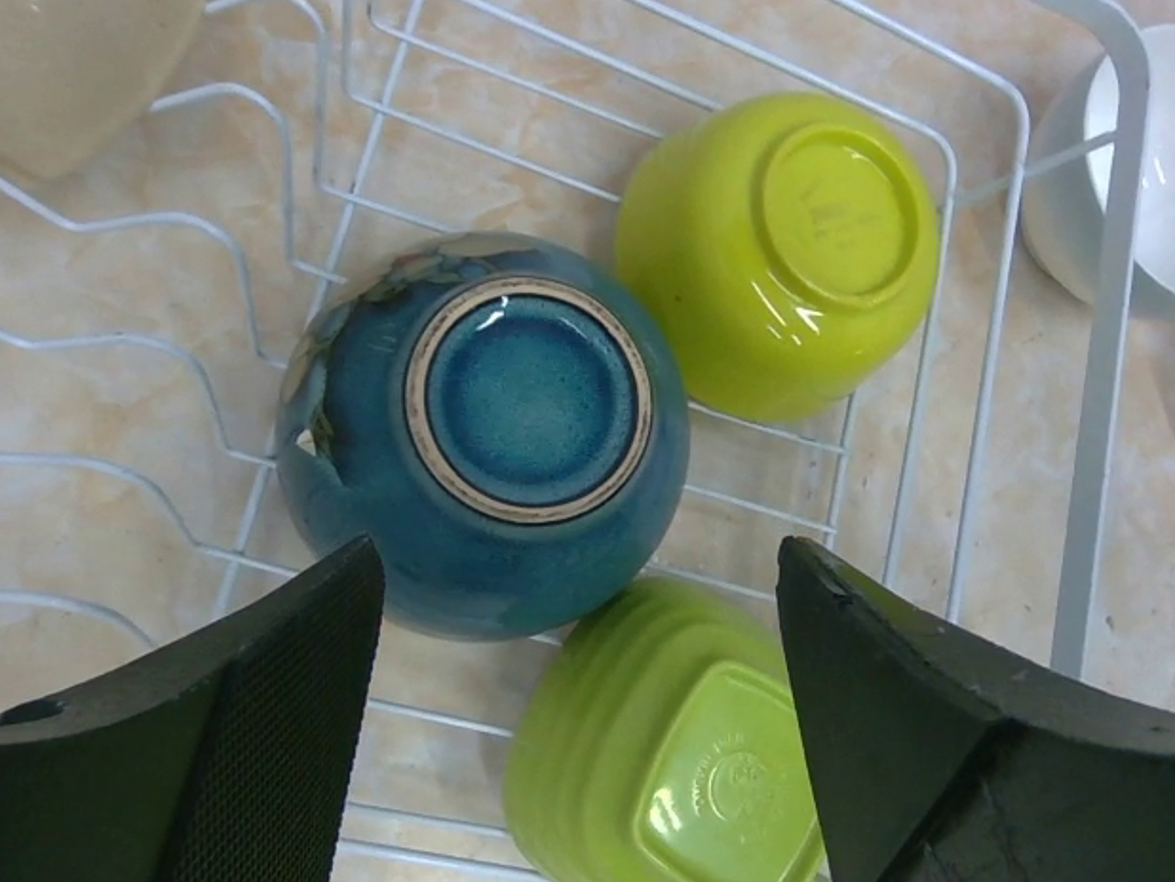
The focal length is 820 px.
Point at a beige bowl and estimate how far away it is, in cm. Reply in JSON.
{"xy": [25, 73], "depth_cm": 17.0}
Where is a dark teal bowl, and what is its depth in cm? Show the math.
Pixel: (485, 419)
Endpoints: (373, 279), (602, 604)
Apparent size = √((602 − 373)² + (604 − 279)²) = 398 px
Actual size ≈ 10.1 cm
Depth = focal length × actual size ÷ apparent size = 820 × 10.1 ÷ 398 = 20.8 cm
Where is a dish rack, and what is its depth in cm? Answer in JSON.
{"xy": [379, 33], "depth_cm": 29.6}
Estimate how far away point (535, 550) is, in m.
0.20
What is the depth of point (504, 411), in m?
0.20
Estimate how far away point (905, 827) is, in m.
0.09
